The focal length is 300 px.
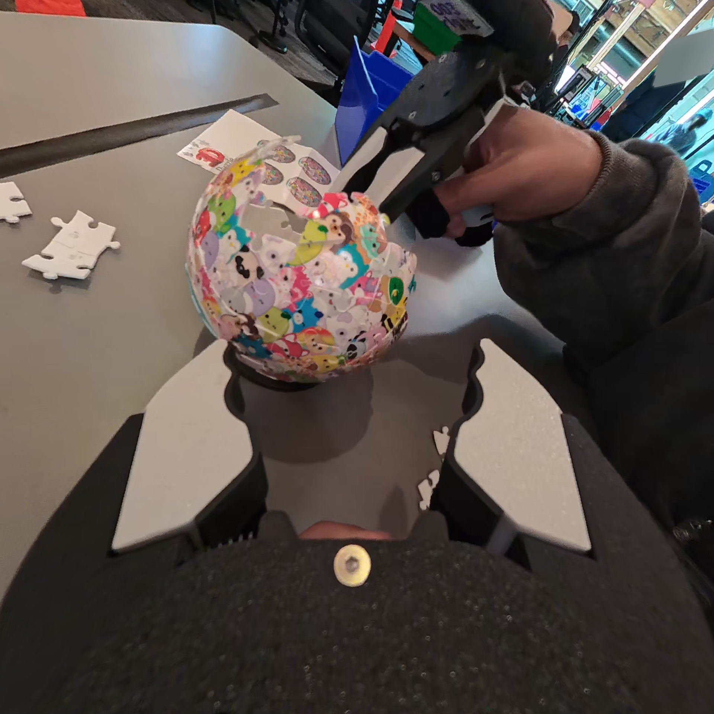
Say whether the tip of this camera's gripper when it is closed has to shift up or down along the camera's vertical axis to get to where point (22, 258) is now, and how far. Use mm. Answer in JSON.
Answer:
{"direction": "up", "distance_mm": 49}

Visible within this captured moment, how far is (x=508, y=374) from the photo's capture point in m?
0.099

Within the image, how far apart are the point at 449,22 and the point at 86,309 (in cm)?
27.2

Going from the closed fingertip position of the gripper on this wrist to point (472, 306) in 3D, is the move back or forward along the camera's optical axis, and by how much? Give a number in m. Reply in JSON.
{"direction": "forward", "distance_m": 0.245}

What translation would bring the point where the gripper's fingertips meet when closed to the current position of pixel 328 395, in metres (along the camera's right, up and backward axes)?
(-0.020, -0.039, -0.081)

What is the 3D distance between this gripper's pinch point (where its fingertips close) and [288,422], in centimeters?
9.0

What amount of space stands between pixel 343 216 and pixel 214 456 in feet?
0.322

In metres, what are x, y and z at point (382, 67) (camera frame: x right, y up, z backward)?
(0.040, 0.444, -0.459)

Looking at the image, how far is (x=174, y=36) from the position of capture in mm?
406

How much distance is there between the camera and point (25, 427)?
5.59 inches

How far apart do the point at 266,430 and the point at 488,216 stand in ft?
0.791

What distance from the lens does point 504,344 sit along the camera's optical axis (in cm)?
37.5

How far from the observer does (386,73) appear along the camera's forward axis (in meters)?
0.466

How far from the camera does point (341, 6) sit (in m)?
1.580

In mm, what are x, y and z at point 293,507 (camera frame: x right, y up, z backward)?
(-37, -88, -175)

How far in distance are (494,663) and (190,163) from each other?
38.3 centimetres

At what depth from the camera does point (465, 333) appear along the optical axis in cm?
35.0

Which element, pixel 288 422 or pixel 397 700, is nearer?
pixel 397 700

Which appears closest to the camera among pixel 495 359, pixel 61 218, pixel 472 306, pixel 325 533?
pixel 495 359

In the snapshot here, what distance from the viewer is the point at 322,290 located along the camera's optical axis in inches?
4.76

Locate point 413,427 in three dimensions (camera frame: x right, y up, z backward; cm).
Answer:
(4.6, -5.7, -24.4)

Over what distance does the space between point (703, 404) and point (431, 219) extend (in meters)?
0.274

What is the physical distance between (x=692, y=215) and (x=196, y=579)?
1.183 feet

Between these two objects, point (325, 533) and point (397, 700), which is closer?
point (397, 700)

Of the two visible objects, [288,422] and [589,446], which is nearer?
[589,446]

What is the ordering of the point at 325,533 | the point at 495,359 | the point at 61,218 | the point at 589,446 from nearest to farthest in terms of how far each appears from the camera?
1. the point at 589,446
2. the point at 495,359
3. the point at 325,533
4. the point at 61,218

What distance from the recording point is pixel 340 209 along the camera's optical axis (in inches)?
4.74
